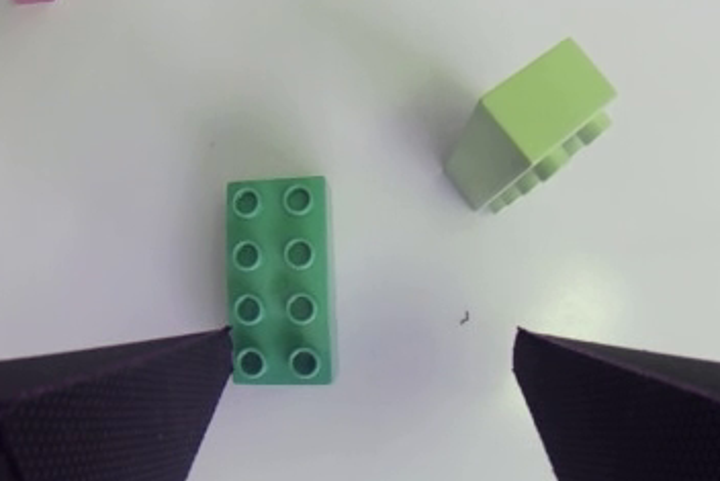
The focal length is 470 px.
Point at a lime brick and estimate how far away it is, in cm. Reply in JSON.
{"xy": [532, 127], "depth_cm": 9.7}
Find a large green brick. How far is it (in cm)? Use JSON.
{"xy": [279, 279], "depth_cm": 13.4}
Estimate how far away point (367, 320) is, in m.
0.153
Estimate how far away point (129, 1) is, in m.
0.173
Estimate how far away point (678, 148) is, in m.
0.161
